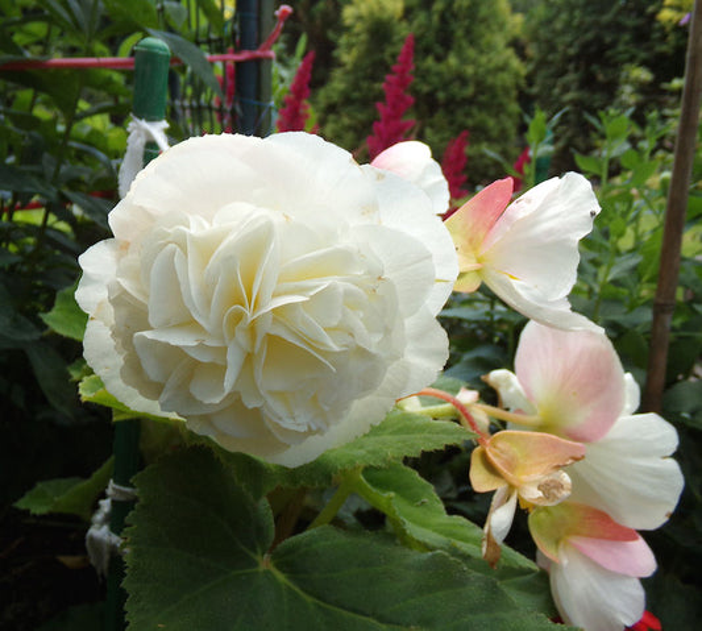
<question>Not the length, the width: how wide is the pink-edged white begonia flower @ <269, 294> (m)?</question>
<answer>approximately 0.111m</answer>
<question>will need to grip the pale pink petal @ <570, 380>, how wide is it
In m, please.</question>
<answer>approximately 0.039m</answer>
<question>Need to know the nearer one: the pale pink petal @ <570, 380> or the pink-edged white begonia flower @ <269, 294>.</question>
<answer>the pink-edged white begonia flower</answer>
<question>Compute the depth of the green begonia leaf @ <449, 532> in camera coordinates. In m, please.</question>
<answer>approximately 0.404m</answer>
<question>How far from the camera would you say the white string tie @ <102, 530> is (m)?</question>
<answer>approximately 0.451m</answer>
